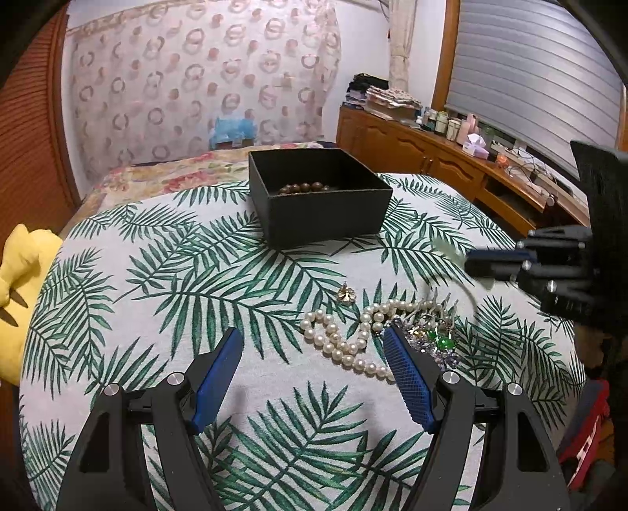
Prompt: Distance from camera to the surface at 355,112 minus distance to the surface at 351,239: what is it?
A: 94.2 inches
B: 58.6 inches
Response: B

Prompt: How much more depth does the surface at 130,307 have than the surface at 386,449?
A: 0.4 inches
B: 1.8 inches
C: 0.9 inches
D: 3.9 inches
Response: B

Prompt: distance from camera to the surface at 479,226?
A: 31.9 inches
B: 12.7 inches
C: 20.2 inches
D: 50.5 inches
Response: B

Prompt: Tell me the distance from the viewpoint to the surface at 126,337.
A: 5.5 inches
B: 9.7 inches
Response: A

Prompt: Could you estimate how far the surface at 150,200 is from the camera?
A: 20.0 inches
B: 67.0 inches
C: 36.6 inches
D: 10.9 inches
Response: D

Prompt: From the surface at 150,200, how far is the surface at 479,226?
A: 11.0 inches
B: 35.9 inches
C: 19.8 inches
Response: C

